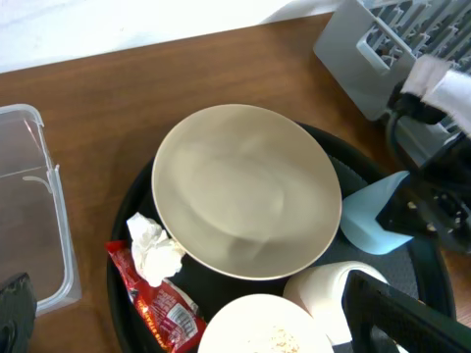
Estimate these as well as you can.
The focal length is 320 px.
**Should a hand pushing the white cup located at (313,289) toward the gripper rest on its right side, camera's view? Return JSON.**
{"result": "yes"}

**From the camera's perspective, should a hand pushing the white cup located at (313,289) sideways toward the gripper start on its right or left side? Return JSON.**
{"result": "right"}

